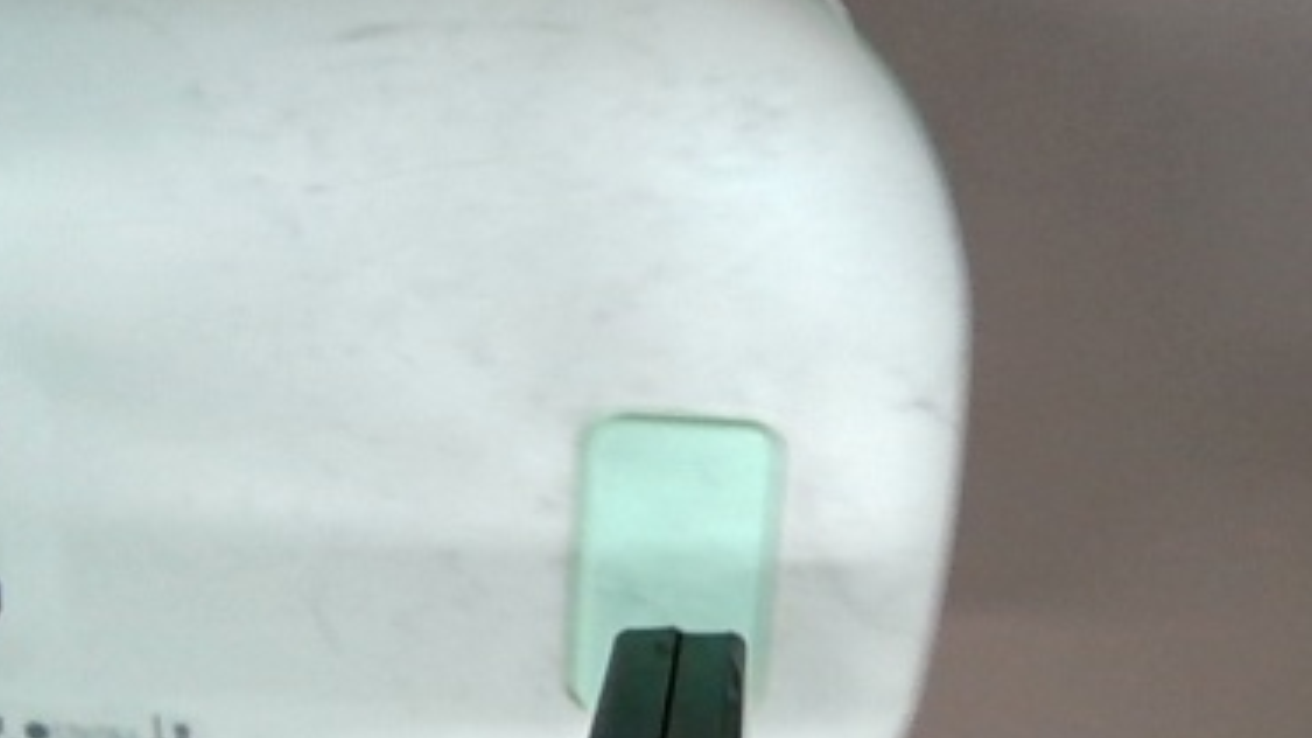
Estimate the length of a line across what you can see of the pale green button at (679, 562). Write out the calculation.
Physical span: about 2.7 cm
Opposite edges: (570, 555), (776, 570)
Span in pixels = sqrt((776 - 570)^2 + (570 - 555)^2) = 207 px
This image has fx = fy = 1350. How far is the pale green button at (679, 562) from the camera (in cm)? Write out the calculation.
Distance from the camera = focal length * physical span / span in pixels = 1350 * 2.7 / 207 = 17.6 cm
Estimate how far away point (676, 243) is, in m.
0.17
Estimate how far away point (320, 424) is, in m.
0.17
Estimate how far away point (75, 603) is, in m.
0.18
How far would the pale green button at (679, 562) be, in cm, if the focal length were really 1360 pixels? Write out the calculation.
Distance from the camera = focal length * physical span / span in pixels = 1360 * 2.7 / 207 = 17.7 cm
